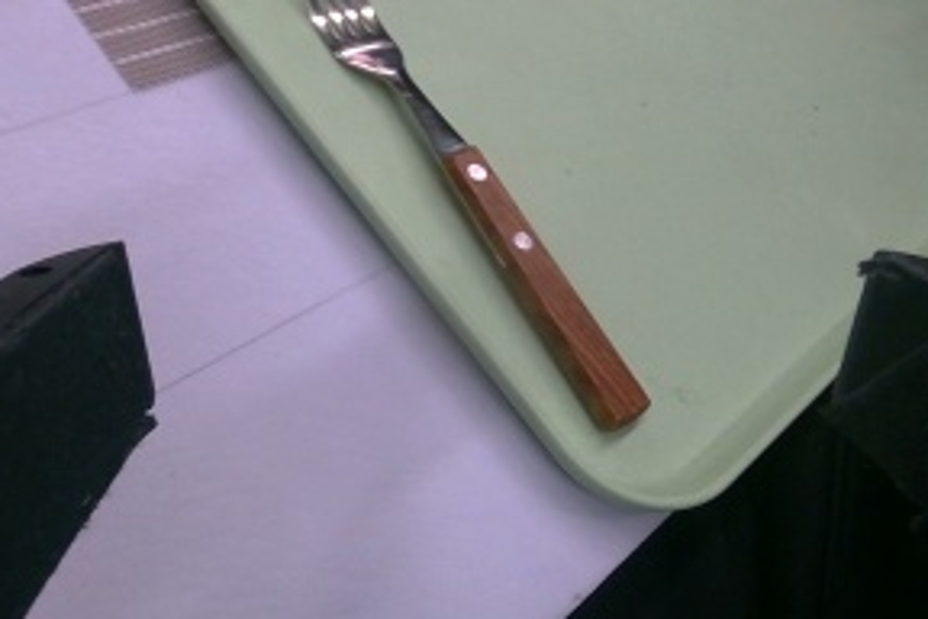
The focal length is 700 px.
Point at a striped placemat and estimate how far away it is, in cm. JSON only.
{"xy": [153, 33], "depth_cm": 23.0}
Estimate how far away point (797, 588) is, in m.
0.206
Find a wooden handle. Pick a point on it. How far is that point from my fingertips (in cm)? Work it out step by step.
Where the fingertips would meet: pixel (475, 305), depth: about 10.8 cm
Wooden handle: pixel (604, 382), depth: about 20.0 cm
Forward = object depth - fingertip depth = 20.0 - 10.8 = 9.2 cm
Right of the fingertips: about 4.1 cm
Down from the fingertips: about 1.8 cm
Distance = sqrt(forward^2 + right^2 + down^2) = sqrt(9.2^2 + 4.1^2 + 1.8^2) = 10.2 cm
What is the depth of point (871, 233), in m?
0.276
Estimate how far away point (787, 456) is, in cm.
22.3
